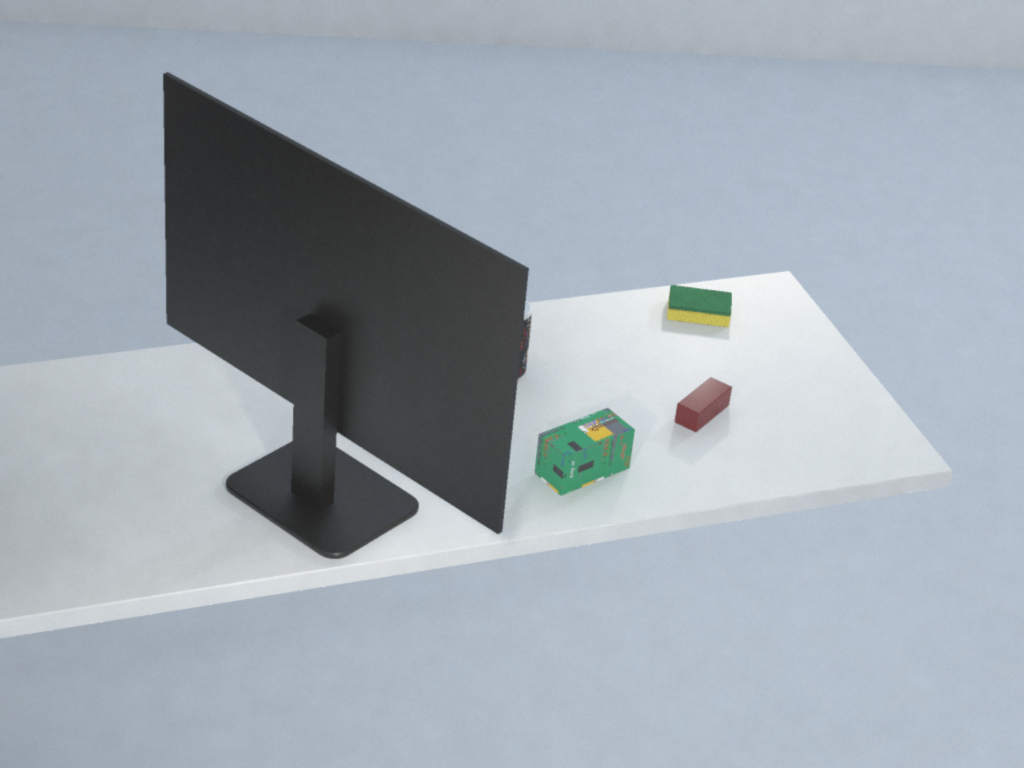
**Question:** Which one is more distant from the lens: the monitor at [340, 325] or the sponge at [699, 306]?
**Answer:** Checking the monitor at [340, 325] against the sponge at [699, 306], the farther from the camera turns out to be the sponge.

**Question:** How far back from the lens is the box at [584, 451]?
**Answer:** The box at [584, 451] appears at a camera distance of 2.84m.

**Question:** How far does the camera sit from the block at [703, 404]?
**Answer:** The block at [703, 404] appears at a camera distance of 3.00m.

